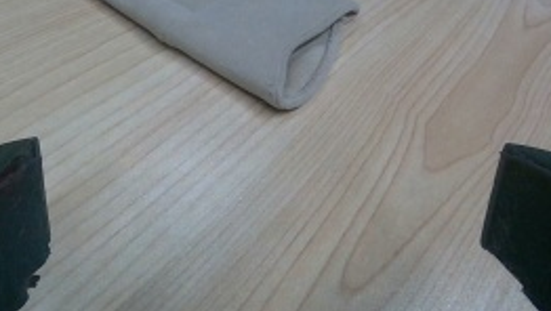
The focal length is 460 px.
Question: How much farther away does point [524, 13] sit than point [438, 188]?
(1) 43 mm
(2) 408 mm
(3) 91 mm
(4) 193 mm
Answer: 3

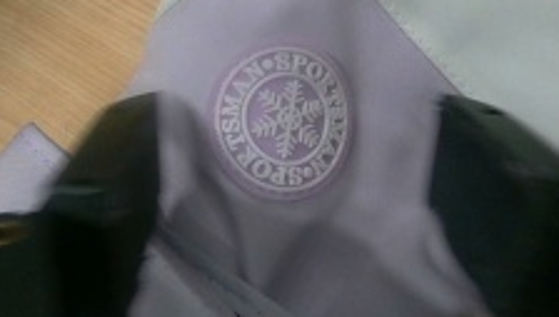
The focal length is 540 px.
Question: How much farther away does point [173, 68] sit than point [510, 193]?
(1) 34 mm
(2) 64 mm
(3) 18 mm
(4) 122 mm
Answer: 1

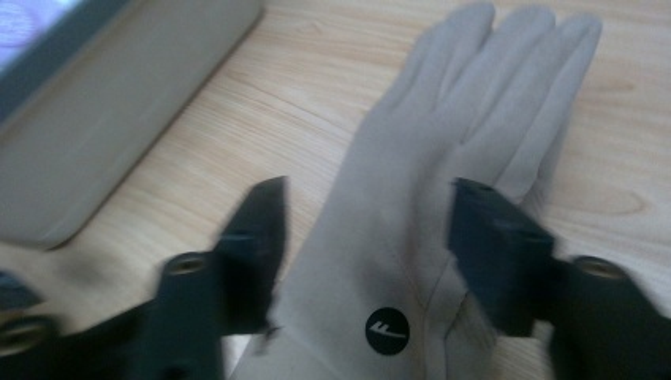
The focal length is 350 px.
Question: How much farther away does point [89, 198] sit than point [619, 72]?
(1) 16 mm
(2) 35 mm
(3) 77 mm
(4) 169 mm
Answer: 2

